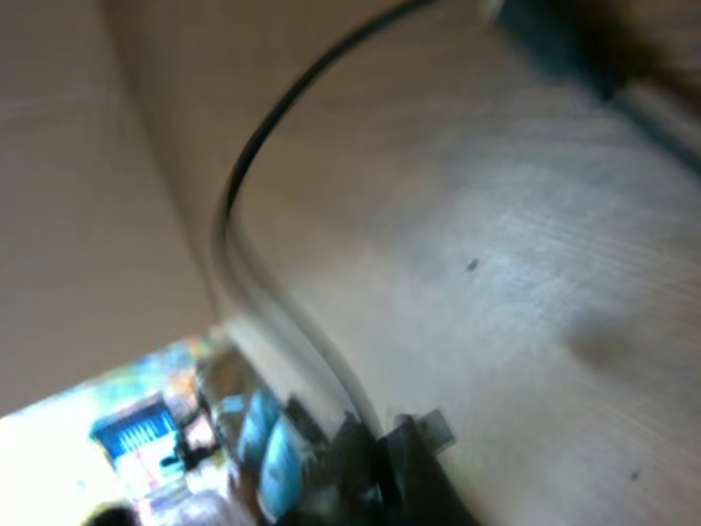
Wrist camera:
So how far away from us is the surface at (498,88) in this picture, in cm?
About 12.5 centimeters.
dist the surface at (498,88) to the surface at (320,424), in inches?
About 16.4 inches.
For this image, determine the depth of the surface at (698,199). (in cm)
About 9.1 centimeters.
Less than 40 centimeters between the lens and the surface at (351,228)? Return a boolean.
True
